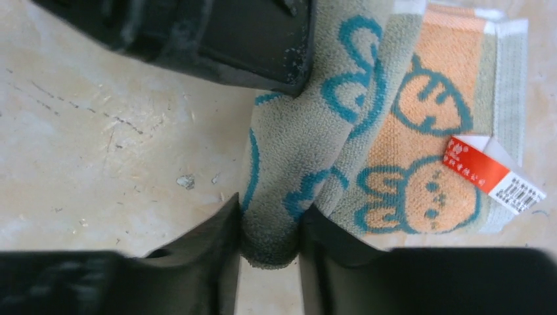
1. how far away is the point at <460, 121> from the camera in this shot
6 in
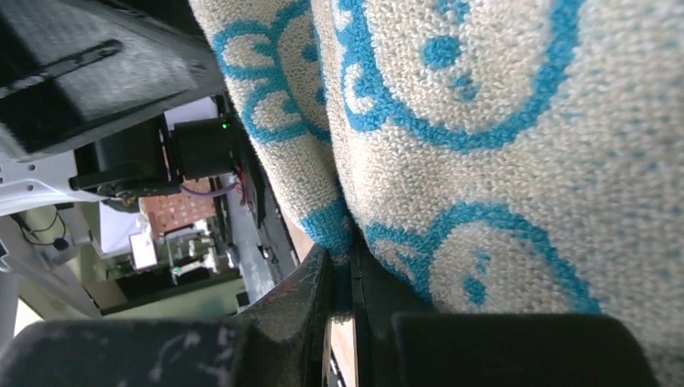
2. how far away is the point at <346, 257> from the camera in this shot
5 in
